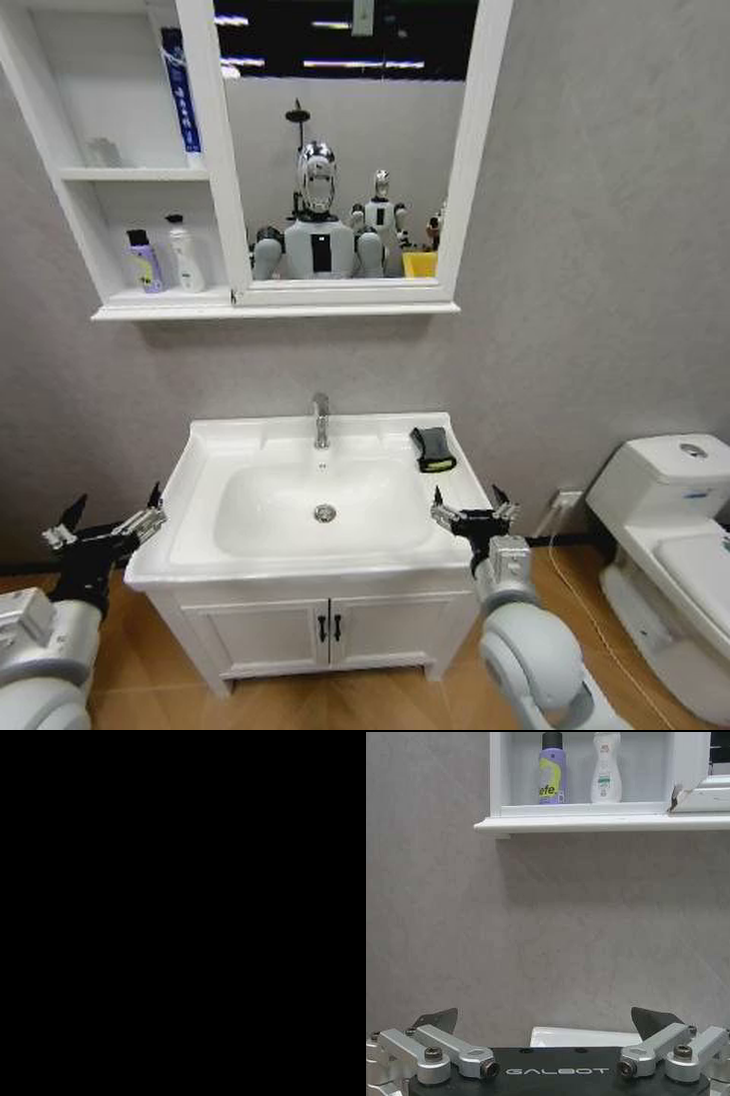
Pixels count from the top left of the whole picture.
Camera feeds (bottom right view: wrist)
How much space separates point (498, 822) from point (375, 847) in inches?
12.38

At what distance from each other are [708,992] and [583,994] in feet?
0.734

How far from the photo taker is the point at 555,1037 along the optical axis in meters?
0.695

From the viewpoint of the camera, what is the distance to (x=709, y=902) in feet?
2.168

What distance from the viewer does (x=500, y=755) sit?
59.4 cm

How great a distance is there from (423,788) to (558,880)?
312 millimetres

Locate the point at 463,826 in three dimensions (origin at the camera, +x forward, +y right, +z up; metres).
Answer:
(0.702, -0.162, 0.166)

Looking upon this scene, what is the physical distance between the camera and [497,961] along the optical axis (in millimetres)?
722

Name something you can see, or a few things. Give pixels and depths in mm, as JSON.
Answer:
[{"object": "white bottle", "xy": [607, 759], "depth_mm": 588}, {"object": "purple bottle", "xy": [552, 769], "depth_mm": 614}]

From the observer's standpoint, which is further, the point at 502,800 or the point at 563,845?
the point at 563,845

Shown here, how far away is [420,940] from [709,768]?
58.4 cm

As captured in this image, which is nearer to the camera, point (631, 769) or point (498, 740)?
point (498, 740)

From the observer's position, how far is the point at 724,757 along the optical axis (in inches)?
22.50

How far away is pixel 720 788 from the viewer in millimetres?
535

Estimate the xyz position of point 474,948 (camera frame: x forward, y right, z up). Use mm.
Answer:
(725, -146, -69)

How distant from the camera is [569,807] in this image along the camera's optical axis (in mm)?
573

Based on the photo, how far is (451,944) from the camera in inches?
28.73

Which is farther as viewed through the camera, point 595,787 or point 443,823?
point 443,823
